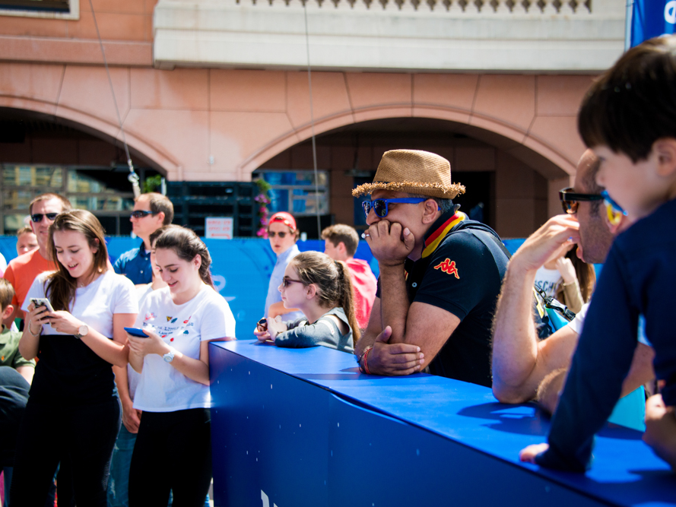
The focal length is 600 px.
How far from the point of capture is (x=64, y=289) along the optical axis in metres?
3.24

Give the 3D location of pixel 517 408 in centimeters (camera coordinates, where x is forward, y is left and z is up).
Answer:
(148, -44, -38)

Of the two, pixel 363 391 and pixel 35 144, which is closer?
pixel 363 391

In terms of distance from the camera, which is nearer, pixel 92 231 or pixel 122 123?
pixel 92 231

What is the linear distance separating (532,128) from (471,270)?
1046 cm

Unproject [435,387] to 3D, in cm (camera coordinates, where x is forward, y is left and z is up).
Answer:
(175, -28, -39)

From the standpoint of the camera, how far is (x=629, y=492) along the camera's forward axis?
91 cm

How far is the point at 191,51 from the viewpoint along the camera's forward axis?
1003 centimetres

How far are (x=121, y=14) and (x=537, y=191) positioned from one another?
10038mm

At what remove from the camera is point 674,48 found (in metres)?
0.90

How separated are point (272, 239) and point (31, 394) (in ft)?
12.5

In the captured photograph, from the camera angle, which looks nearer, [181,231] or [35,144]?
[181,231]

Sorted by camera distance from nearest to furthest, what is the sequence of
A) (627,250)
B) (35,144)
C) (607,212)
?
(627,250), (607,212), (35,144)

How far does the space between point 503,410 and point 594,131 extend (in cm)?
76

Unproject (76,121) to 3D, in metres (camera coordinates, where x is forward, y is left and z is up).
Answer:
(10.37, 4.59, 2.31)

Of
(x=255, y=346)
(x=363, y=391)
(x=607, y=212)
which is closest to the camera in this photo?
(x=607, y=212)

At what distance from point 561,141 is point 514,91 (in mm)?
1345

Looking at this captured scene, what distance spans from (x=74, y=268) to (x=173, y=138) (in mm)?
7741

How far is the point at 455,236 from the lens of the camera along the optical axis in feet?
6.89

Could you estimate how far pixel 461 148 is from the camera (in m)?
14.7

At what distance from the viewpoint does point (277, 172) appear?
14.2 meters

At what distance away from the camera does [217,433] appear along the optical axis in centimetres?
294

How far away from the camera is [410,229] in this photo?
7.42 feet
